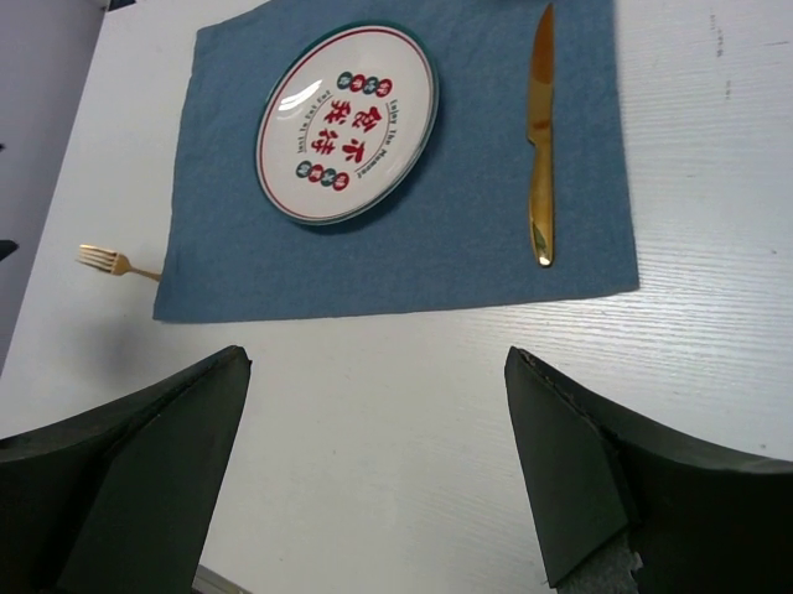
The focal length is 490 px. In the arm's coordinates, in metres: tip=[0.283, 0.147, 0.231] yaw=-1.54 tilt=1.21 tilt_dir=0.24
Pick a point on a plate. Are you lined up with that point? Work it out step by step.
Plate: pixel (348, 118)
Where the gripper would land, going straight down: (537, 402)
Gap right in the picture ≈ -0.154 m
Gap up in the picture ≈ 0.267 m
Picture right, in the arm's axes = (cos(yaw), sin(yaw)) = (cos(-1.54), sin(-1.54)) = (0.031, -1.000)
Picture up, in the arm's axes = (-sin(yaw), cos(yaw)) = (1.000, 0.031)
Move = gap right × picture right + gap up × picture up = -0.154 × (0.031, -1.000) + 0.267 × (1.000, 0.031) = (0.262, 0.162) m
Goal = tip + move = (0.283, 0.147) + (0.262, 0.162) = (0.545, 0.309) m
Distance to move = √(0.262² + 0.162²) = 0.308 m
Lined up (within 0.02 m)? 0.308 ≥ 0.02, so no
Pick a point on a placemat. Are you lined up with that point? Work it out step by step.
Placemat: pixel (441, 244)
Where the gripper would land, going straight down: (537, 402)
Gap right in the picture ≈ -0.065 m
Gap up in the picture ≈ 0.125 m
Picture right, in the arm's axes = (cos(yaw), sin(yaw)) = (cos(-1.54), sin(-1.54)) = (0.031, -1.000)
Picture up, in the arm's axes = (-sin(yaw), cos(yaw)) = (1.000, 0.031)
Move = gap right × picture right + gap up × picture up = -0.065 × (0.031, -1.000) + 0.125 × (1.000, 0.031) = (0.123, 0.069) m
Goal = tip + move = (0.283, 0.147) + (0.123, 0.069) = (0.406, 0.216) m
Distance to move = √(0.123² + 0.069²) = 0.141 m
Lined up (within 0.02 m)? 0.141 ≥ 0.02, so no
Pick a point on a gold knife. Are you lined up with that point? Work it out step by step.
Gold knife: pixel (540, 73)
Where the gripper would land, going straight down: (537, 402)
Gap right in the picture ≈ 0.024 m
Gap up in the picture ≈ 0.250 m
Picture right, in the arm's axes = (cos(yaw), sin(yaw)) = (cos(-1.54), sin(-1.54)) = (0.031, -1.000)
Picture up, in the arm's axes = (-sin(yaw), cos(yaw)) = (1.000, 0.031)
Move = gap right × picture right + gap up × picture up = 0.024 × (0.031, -1.000) + 0.250 × (1.000, 0.031) = (0.251, -0.016) m
Goal = tip + move = (0.283, 0.147) + (0.251, -0.016) = (0.534, 0.131) m
Distance to move = √(0.251² + (-0.016)²) = 0.252 m
Lined up (within 0.02 m)? 0.252 ≥ 0.02, so no
